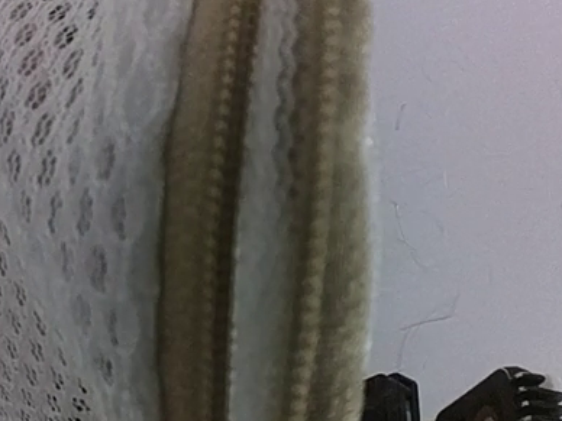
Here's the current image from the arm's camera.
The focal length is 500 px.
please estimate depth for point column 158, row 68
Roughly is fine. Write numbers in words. Six centimetres
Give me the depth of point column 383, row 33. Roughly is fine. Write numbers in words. Seventy-six centimetres
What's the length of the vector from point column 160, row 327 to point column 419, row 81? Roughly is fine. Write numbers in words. Seventy-six centimetres
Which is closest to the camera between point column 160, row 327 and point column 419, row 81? Point column 160, row 327
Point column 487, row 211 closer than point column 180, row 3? No
